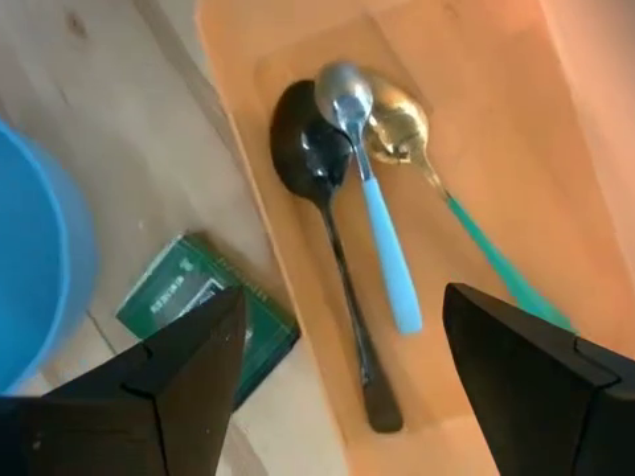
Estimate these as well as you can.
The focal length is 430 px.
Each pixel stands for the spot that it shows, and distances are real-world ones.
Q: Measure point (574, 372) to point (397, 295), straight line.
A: about 6.7 inches
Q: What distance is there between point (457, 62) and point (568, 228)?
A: about 4.4 inches
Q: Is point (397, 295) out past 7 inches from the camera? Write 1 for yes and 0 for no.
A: 1
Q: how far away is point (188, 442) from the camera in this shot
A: about 2.7 inches
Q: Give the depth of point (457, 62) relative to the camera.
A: about 9.4 inches
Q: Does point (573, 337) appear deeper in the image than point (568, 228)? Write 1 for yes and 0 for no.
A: 0
